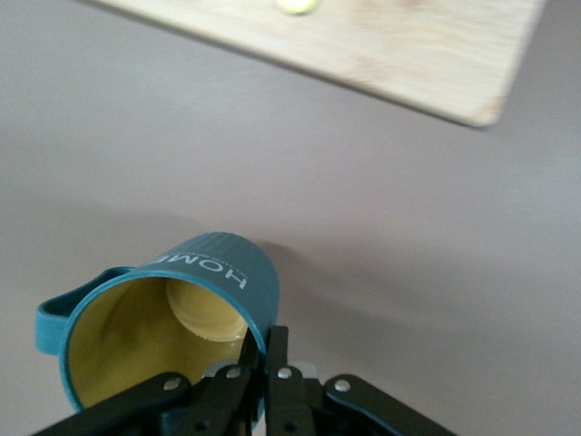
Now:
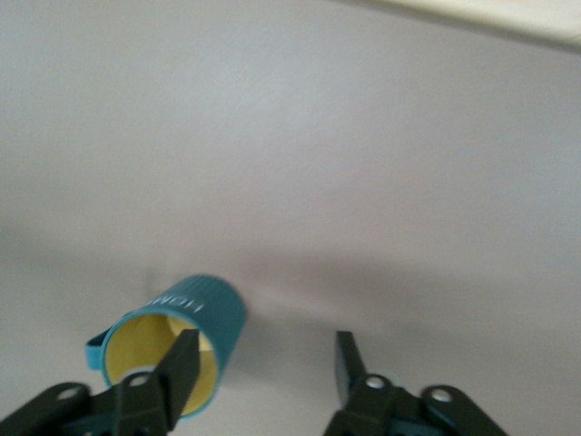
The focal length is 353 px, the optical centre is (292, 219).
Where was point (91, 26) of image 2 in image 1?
out of view
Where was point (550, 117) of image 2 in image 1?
[337, 161]
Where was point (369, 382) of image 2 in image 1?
on the gripper
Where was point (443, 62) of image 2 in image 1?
[229, 93]
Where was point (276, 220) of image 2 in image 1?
[59, 245]
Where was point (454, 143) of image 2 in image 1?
[239, 180]
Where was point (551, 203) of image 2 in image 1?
[337, 250]
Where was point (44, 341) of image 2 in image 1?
out of view
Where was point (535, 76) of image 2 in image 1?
[322, 117]
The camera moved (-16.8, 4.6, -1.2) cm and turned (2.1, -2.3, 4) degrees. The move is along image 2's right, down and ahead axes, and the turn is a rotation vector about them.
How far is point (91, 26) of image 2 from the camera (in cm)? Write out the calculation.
Same point in image 1: out of view, so can't triangulate
Depth by eye ≈ 30.4 cm
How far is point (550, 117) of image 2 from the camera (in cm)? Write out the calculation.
Same point in image 1: (337, 161)
Lens distortion: small
Corrected for the turn = (337, 161) rotated by (-2.1, 2.3, -4) degrees = (347, 170)
Shift in x = 347 − 550 = -203 px
Pixels from centre = 347 − 292 = 55 px
Depth = (focal length × move right − pixels from centre × move ahead) ÷ shift = (353 × (-16.8) − 55 × (-1.2)) ÷ (-203) = (-5930.4 − (-66)) ÷ (-203) = -5864.4 ÷ (-203) = 28.9 cm
